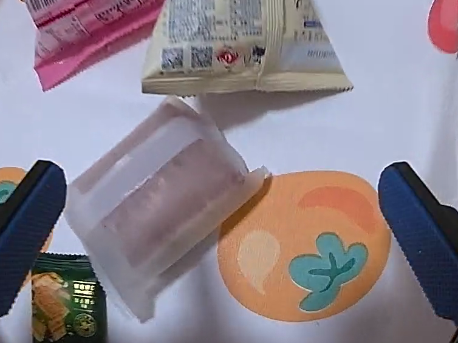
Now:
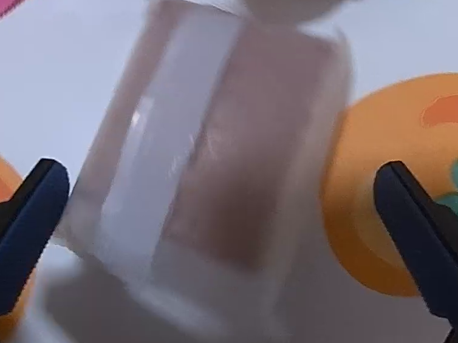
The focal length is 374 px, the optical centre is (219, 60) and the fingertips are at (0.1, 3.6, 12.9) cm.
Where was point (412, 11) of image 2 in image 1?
[317, 123]
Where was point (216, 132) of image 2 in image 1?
[155, 193]
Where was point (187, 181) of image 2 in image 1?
[134, 215]
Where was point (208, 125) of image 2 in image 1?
[151, 187]
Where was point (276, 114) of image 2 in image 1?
[186, 189]
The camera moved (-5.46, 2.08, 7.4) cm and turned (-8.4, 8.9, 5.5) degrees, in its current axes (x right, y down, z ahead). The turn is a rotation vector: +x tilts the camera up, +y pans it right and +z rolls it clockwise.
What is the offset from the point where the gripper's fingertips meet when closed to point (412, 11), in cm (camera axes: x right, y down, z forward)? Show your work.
In image 1: (317, 123)
Lens distortion: too large to triangulate
Depth by eye ≈ 13.6 cm
Right of the camera ≈ 7.8 cm
Down from the camera ≈ -2.0 cm
Offset = (right, down, depth) − fingertips = (7.8, -2.0, 13.6) − (0.1, 3.6, 12.9) = (7.7, -5.6, 0.7) cm
Is that point where the fingertips would close? no
